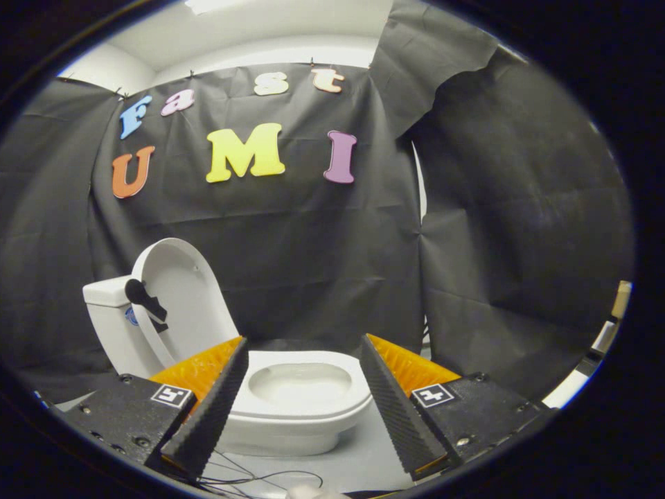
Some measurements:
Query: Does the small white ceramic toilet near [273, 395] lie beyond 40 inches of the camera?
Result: no
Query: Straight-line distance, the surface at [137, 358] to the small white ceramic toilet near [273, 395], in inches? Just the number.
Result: 15.4
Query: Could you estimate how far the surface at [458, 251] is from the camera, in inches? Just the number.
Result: 29.0
